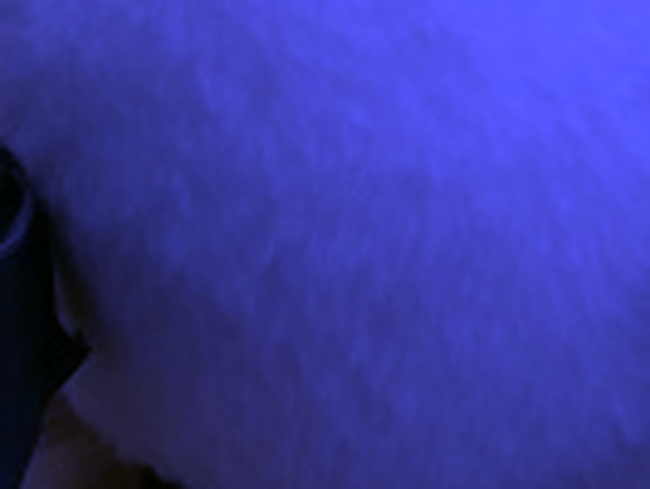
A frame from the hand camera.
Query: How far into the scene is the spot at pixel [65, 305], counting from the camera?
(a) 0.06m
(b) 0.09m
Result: b
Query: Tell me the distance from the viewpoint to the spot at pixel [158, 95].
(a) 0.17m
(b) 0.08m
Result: b
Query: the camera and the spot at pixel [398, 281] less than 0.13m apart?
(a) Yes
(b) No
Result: a
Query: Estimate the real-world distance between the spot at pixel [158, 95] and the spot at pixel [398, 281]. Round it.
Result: 0.02m
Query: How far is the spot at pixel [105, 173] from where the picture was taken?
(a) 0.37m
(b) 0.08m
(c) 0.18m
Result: b
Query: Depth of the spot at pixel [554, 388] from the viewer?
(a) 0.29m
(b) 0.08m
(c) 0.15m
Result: b
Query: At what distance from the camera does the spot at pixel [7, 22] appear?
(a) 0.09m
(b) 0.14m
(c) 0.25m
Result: a
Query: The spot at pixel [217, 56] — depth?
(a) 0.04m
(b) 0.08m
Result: b
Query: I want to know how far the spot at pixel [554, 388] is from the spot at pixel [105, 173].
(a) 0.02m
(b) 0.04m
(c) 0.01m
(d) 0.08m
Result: b
